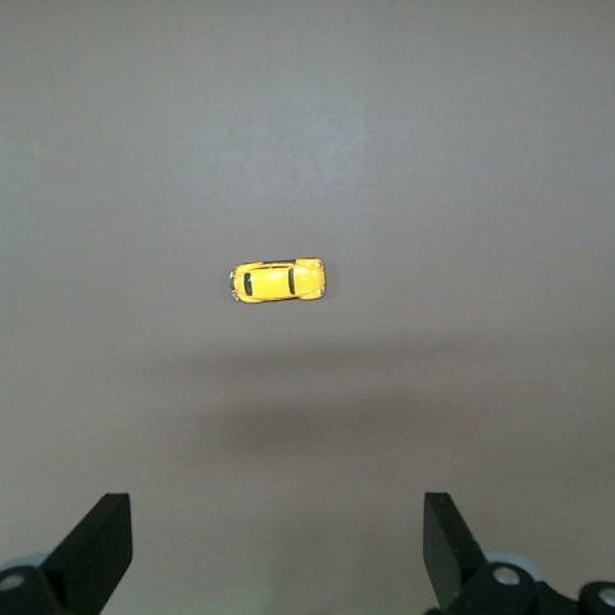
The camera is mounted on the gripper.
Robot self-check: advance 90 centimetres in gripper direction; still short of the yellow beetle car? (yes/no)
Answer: no
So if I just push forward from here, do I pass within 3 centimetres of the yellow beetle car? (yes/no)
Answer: no
